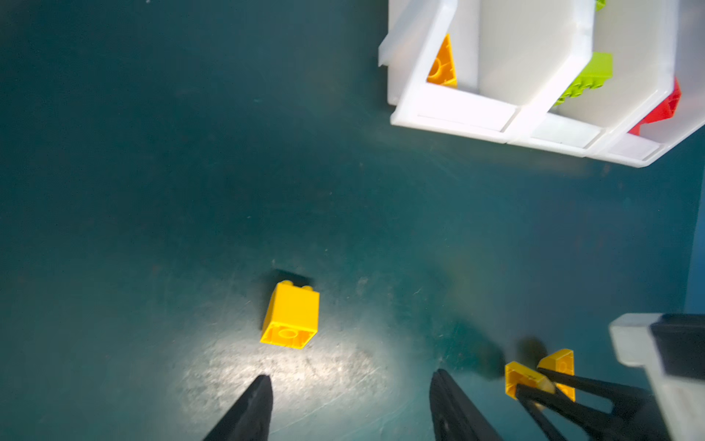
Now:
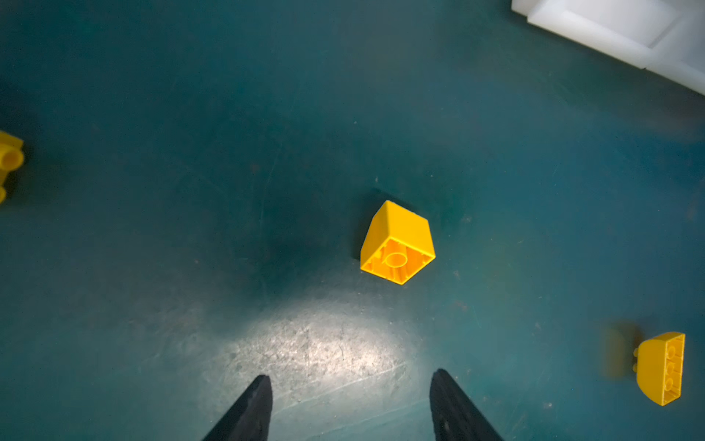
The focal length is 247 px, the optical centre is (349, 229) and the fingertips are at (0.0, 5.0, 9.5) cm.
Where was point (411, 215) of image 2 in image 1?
[303, 292]
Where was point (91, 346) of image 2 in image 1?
out of view
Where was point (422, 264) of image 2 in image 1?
[310, 336]
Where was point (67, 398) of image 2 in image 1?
out of view
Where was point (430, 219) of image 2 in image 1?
[324, 289]
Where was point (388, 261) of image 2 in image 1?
[282, 334]
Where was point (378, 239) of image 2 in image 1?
[269, 320]
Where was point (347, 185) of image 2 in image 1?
[245, 270]
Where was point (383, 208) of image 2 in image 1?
[276, 290]
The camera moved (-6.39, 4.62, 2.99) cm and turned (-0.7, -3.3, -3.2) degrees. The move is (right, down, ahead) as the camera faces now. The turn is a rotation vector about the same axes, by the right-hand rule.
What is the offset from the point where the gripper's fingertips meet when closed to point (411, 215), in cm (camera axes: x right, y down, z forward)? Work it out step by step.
Match in image 1: (303, 292)
Lens distortion: small
With the camera's turn undone = (303, 292) rotated by (0.7, 3.3, 3.2) degrees = (314, 286)
Shift in x = 314 - 411 = -97 px
Pixels from centre = 314 - 349 = -35 px
Depth = (focal length · move right - pixels from centre · move ahead) / shift = (247 · (-6.39) - (-35) · 2.99) / (-97) = (-1578.33 - (-104.65)) / (-97) = -1473.68 / (-97) = 15.2 cm
Right of the camera = (x - centre x) · depth / focal length = (411 - 349) · 15.2 / 247 = 3.8 cm
Down from the camera = (y - centre y) · depth / focal length = (215 - 229) · 15.2 / 247 = -0.9 cm
From the fingertips = (right, down, depth) - fingertips = (3.8, -0.9, 15.2) - (0.0, 5.0, 9.5) = (3.8, -5.9, 5.7) cm
If I closed now, would that point be between the fingertips? no
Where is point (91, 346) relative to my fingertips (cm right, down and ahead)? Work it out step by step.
Match in image 1: out of view, so can't triangulate
Depth by eye ≈ 12.0 cm
Right of the camera ≈ -12.6 cm
Down from the camera ≈ 5.3 cm
From the fingertips = (right, down, depth) - fingertips = (-12.6, 5.3, 12.0) - (0.0, 5.0, 9.5) = (-12.6, 0.3, 2.5) cm
If I closed now, would that point be between the fingertips? no
